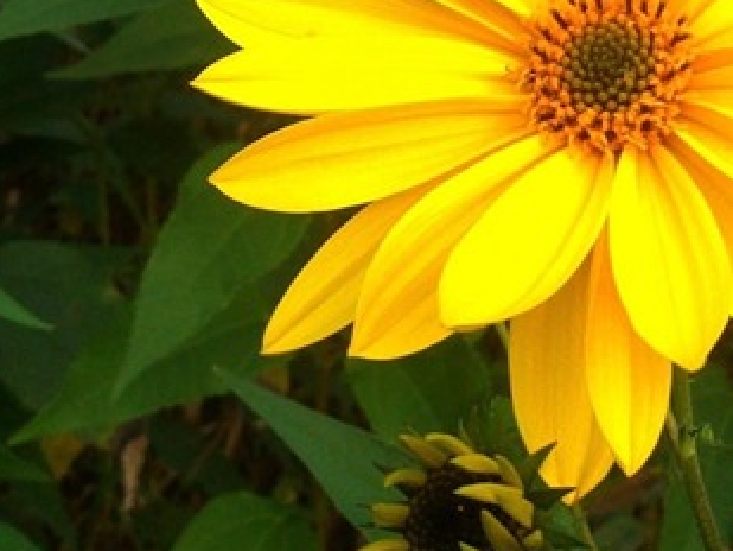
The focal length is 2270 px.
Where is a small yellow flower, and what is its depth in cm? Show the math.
Pixel: (454, 521)
Edges: (361, 549), (532, 507)
Size in pixels = sqrt((532 - 361)^2 + (549 - 507)^2) = 176 px
Actual size: about 1.9 cm
Depth = focal length * actual size / size in pixels = 2270 * 1.9 / 176 = 24.5 cm
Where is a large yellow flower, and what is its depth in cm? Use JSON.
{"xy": [610, 70], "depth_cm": 25.3}
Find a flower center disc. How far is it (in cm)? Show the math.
Pixel: (606, 70)
Edges: (527, 96), (689, 43)
Size in pixels = sqrt((689 - 527)^2 + (96 - 43)^2) = 170 px
Actual size: about 1.9 cm
Depth = focal length * actual size / size in pixels = 2270 * 1.9 / 170 = 25.4 cm
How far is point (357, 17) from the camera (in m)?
0.25
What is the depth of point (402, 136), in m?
0.24
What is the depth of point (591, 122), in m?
0.25
